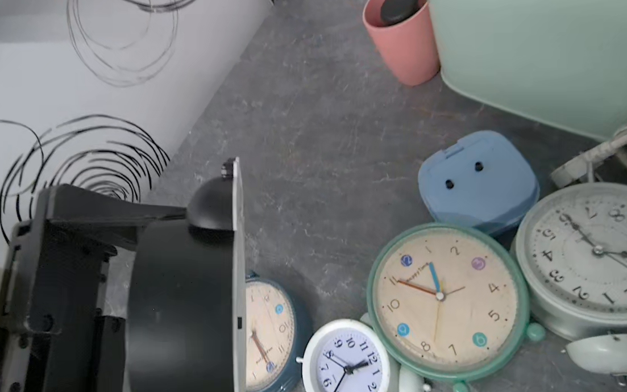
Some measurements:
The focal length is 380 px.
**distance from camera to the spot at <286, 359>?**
38.3 cm

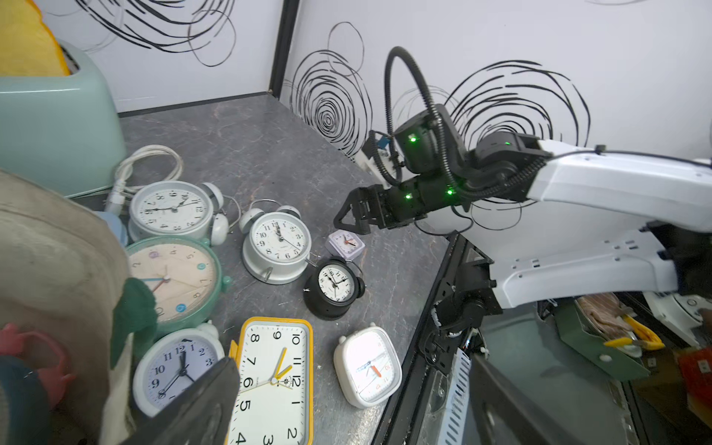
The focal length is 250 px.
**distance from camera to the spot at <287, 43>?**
75.0 cm

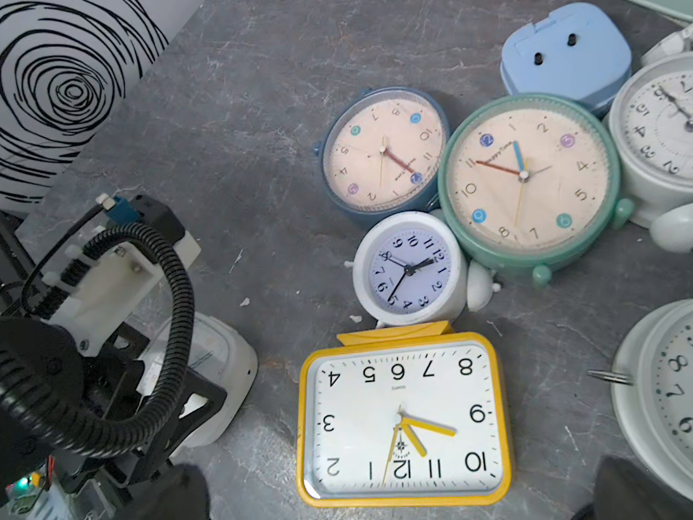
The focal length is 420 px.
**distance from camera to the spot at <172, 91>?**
57.3 cm

